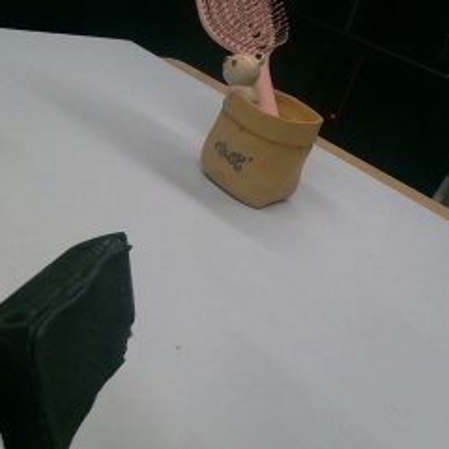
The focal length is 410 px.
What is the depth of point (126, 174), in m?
0.307
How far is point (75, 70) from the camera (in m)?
0.455
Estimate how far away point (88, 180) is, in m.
0.284
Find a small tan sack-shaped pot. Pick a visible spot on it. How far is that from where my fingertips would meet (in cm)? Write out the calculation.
Where the fingertips would meet: pixel (304, 248), depth ~ 11.2 cm
Small tan sack-shaped pot: pixel (257, 144), depth ~ 30.0 cm
Ahead = object depth - fingertip depth = 30.0 - 11.2 = 18.8 cm
Right of the fingertips ~ -2.0 cm
Down from the fingertips ~ -6.5 cm
Total distance = sqrt(ahead**2 + right**2 + down**2) = sqrt(18.8**2 + (-2.0)**2 + (-6.5)**2) = 20.0 cm
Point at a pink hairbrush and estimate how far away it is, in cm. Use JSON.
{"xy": [244, 23], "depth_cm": 32.2}
